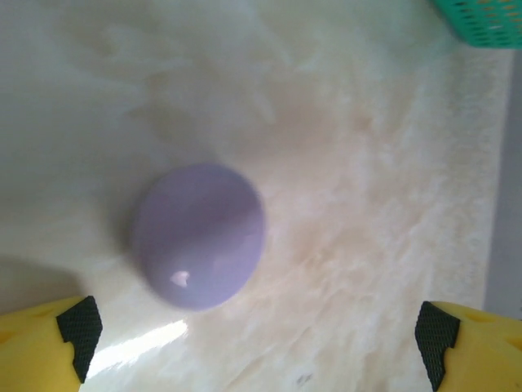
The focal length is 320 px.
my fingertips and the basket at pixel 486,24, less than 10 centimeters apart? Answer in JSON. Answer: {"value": false}
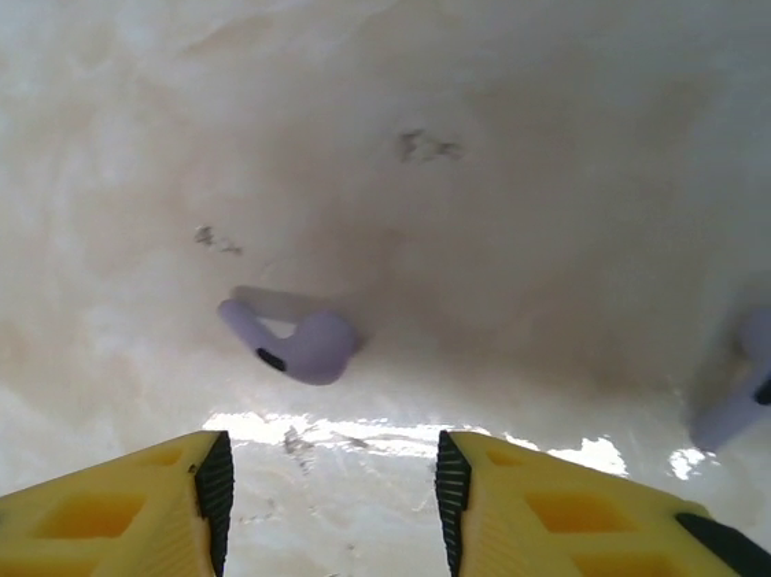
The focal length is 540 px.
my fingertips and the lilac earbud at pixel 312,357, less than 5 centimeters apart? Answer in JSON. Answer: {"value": true}
